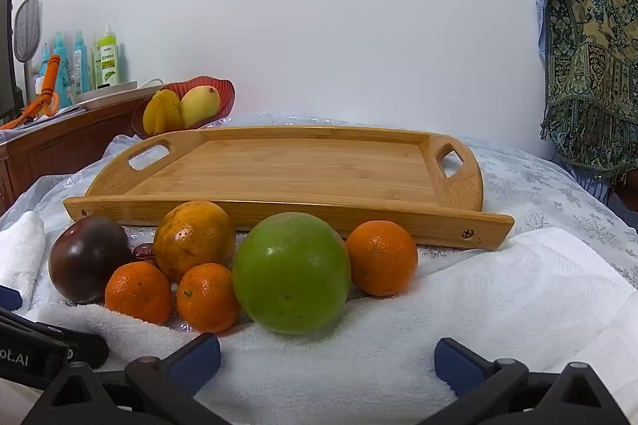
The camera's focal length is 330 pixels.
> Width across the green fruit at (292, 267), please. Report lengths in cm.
5.4 centimetres or so.
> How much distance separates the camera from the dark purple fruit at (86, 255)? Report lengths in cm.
The dark purple fruit at (86, 255) sits about 16.6 centimetres away.
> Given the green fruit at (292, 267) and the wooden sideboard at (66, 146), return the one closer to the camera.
Looks like the green fruit.
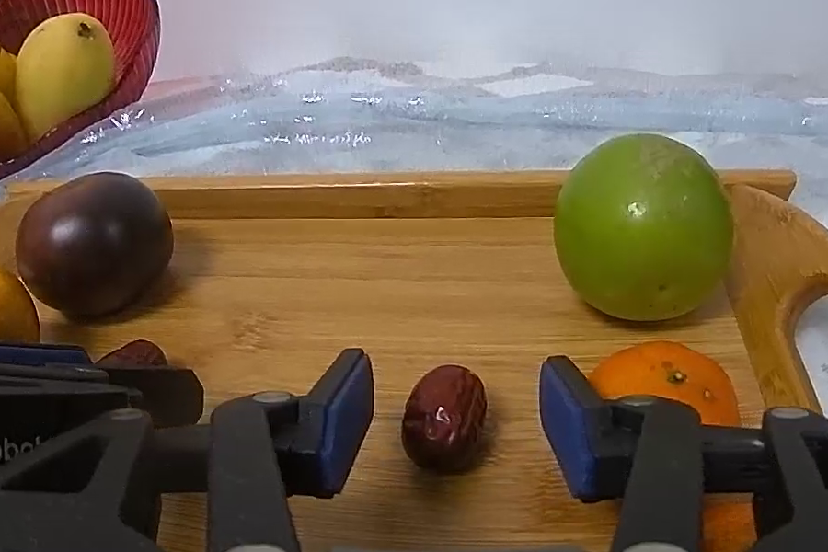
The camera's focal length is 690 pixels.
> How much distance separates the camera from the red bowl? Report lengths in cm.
The red bowl sits about 48.5 centimetres away.
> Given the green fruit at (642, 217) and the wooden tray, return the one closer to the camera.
Looks like the green fruit.
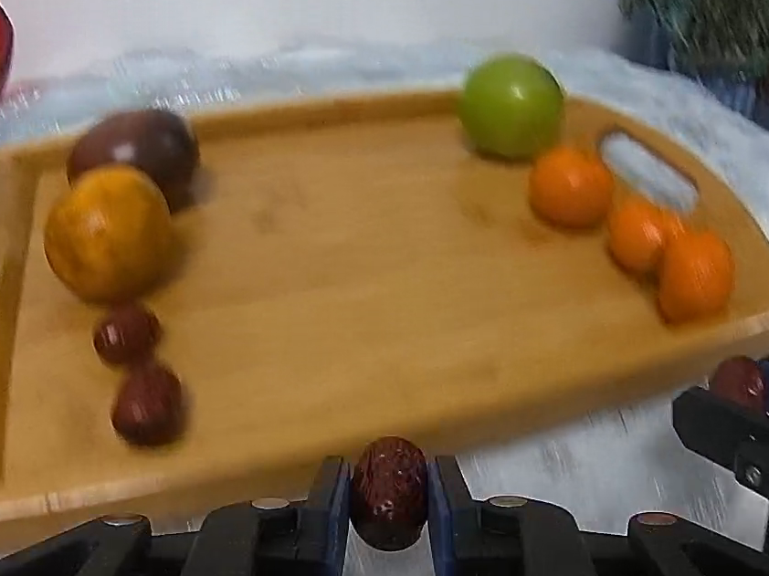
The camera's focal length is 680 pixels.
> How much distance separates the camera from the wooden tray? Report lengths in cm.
The wooden tray sits about 28.0 centimetres away.
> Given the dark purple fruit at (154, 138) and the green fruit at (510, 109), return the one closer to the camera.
Looks like the dark purple fruit.
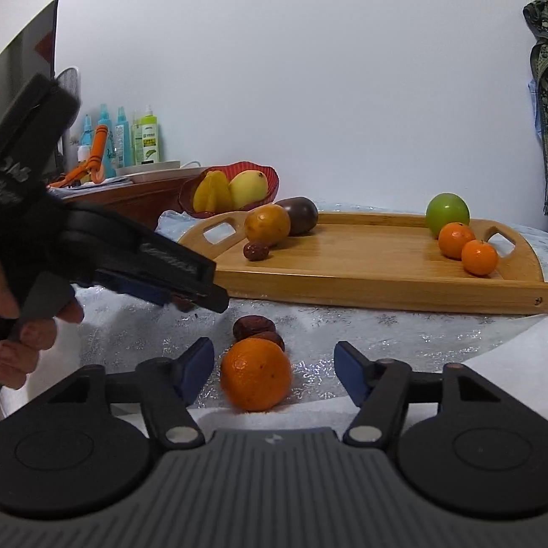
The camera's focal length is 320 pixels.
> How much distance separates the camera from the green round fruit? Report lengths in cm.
The green round fruit sits about 33.3 centimetres away.
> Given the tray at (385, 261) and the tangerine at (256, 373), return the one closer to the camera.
Looks like the tangerine.
